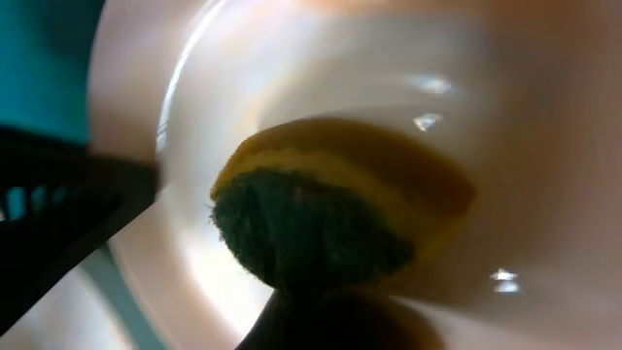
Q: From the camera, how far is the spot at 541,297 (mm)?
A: 76
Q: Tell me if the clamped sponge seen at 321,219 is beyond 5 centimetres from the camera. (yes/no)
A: Yes
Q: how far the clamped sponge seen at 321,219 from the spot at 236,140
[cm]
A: 3.8
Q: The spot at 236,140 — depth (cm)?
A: 9.8
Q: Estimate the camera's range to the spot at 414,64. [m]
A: 0.071
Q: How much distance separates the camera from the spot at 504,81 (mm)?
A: 64
